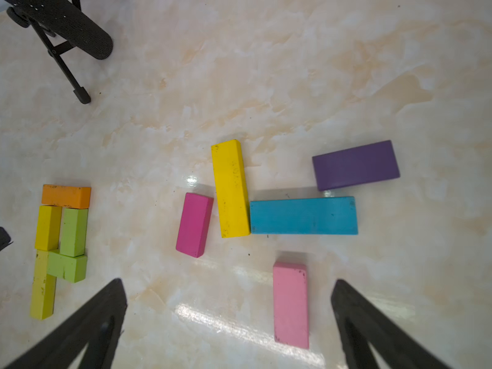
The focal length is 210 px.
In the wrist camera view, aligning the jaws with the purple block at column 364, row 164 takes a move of 0.11 meters right and 0.02 meters up.
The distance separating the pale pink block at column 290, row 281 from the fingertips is 0.10 meters.
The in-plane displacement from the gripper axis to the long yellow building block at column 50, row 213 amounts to 0.27 meters left and 0.09 meters down.
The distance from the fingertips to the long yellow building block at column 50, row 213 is 0.34 meters.
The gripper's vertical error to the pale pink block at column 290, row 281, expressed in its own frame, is 0.07 meters down.
